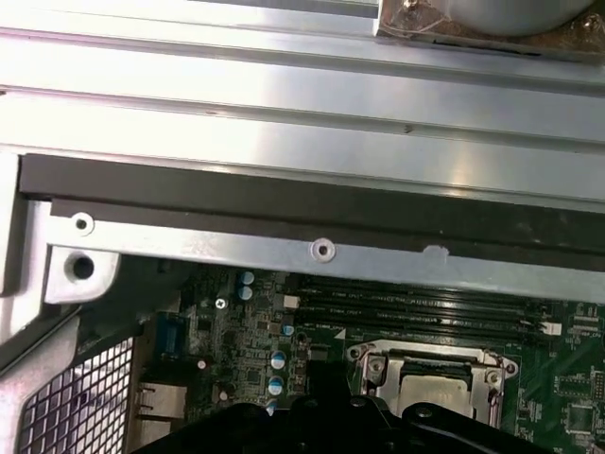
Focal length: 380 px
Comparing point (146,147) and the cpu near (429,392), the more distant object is point (146,147).
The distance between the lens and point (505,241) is 7.5cm.
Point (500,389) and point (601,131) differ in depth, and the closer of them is point (500,389).
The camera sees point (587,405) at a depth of 22.2cm.
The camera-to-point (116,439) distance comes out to 18.0cm.
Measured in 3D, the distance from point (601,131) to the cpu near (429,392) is 21.1cm.
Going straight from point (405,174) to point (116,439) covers 22.4cm.
